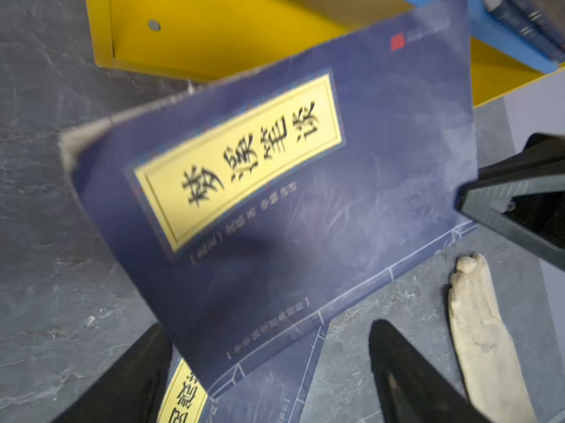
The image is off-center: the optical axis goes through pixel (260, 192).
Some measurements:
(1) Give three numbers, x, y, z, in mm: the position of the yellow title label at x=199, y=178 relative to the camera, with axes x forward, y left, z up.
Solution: [88, 23, 4]
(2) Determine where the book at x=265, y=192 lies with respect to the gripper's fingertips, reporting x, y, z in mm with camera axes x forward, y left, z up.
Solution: [15, -1, 51]
